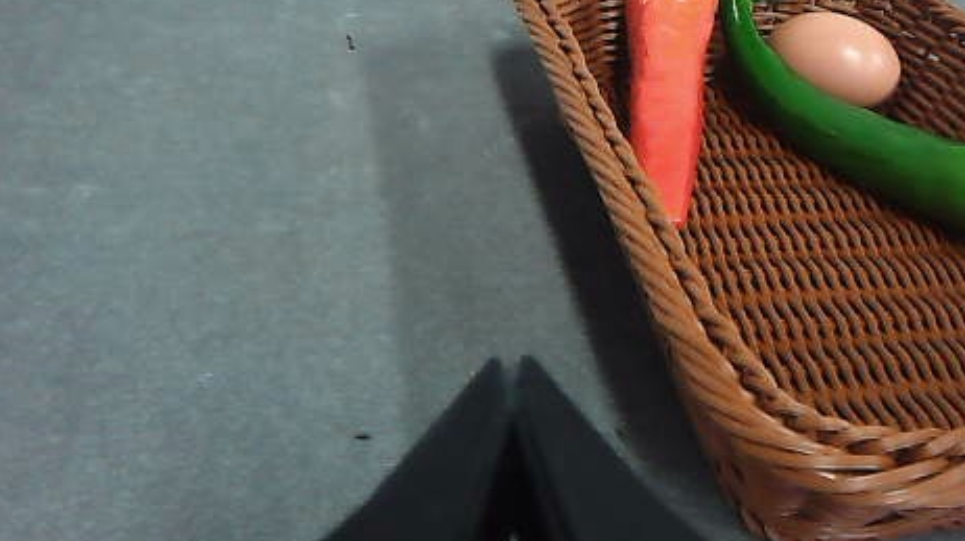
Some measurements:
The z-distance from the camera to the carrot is 367 mm.
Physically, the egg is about 54 mm in length.
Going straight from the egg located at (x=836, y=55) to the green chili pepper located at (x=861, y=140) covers 54 mm.
